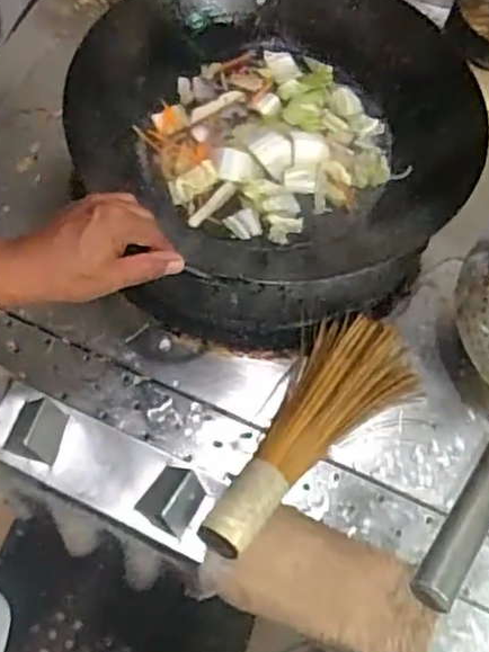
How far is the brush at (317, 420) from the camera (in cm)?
72.0
